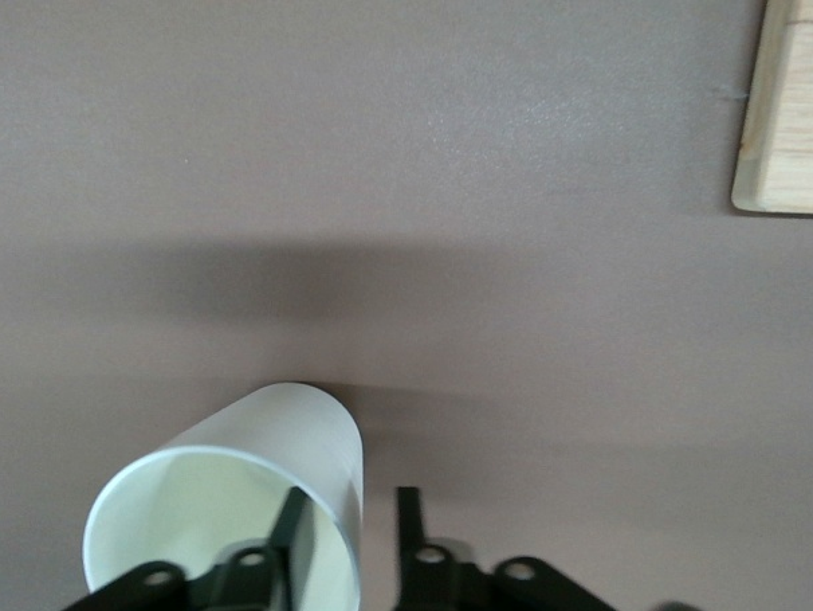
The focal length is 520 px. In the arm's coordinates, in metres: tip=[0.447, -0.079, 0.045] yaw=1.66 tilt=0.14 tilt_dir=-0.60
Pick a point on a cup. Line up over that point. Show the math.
Cup: at (207, 493)
Where the gripper would land: (356, 502)
Offset right in the picture ≈ -0.058 m
Offset up in the picture ≈ -0.009 m
Picture right, in the arm's axes = (cos(yaw), sin(yaw)) = (cos(1.66), sin(1.66)) = (-0.089, 0.996)
Picture up, in the arm's axes = (-sin(yaw), cos(yaw)) = (-0.996, -0.089)
Move = offset right × picture right + offset up × picture up = -0.058 × (-0.089, 0.996) + (-0.009) × (-0.996, -0.089) = (0.014, -0.057) m
New position = tip + move = (0.447, -0.079) + (0.014, -0.057) = (0.461, -0.136) m
Length of the move = √(0.014² + (-0.057)²) = 0.059 m
Lined up to begin with (within 0.02 m)? 0.059 ≥ 0.02, so no
